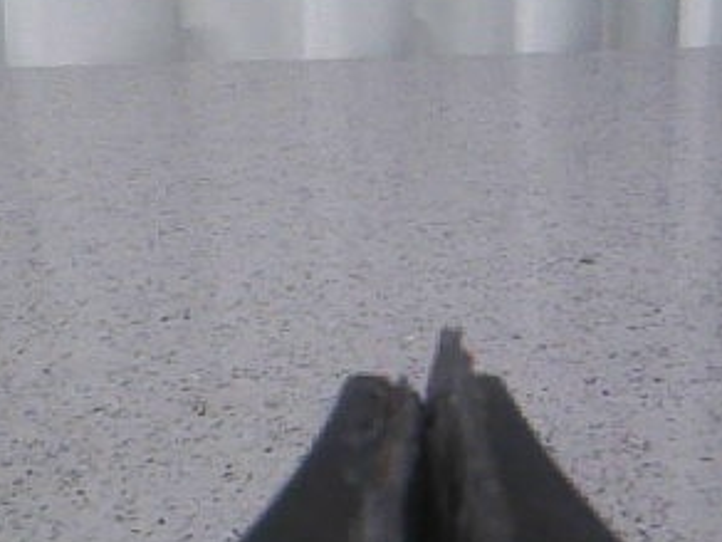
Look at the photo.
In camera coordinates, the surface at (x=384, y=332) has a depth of 38.1 centimeters.
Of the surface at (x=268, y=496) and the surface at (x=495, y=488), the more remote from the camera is the surface at (x=268, y=496).
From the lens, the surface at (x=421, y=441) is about 11.4 centimeters away.
